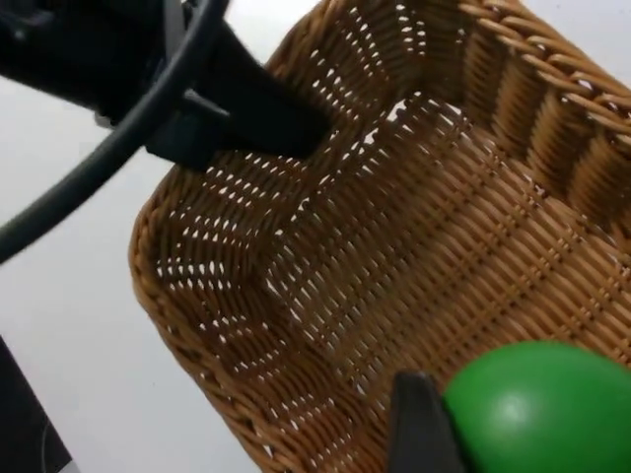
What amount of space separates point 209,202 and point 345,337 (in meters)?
0.109

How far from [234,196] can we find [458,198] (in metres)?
0.121

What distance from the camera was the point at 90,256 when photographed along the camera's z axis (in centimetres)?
43.3

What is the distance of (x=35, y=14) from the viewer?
192 mm

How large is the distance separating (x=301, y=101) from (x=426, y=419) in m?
0.210

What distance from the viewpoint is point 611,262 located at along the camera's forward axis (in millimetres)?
295

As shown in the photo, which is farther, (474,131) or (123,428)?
(123,428)

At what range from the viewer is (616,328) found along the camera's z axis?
29.1cm

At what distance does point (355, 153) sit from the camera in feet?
1.146

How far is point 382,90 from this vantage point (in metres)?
0.327

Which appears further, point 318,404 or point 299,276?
point 299,276

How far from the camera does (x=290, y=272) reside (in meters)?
0.360

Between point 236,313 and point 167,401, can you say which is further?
point 167,401

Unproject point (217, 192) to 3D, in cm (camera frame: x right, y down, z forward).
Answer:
(-5.0, -3.2, 31.0)

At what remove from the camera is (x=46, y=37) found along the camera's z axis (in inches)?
7.78

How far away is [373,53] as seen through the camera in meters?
0.303

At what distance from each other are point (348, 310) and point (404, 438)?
0.254 m

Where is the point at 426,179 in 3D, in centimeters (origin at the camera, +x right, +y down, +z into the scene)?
(6.2, -4.1, 33.4)

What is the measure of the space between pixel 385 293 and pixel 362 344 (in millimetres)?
32

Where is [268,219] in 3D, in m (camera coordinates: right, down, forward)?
(-0.027, -0.020, 0.348)

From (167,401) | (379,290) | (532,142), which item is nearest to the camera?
(532,142)

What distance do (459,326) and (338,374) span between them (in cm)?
7.4

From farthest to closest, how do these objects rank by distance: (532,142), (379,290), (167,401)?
1. (167,401)
2. (379,290)
3. (532,142)
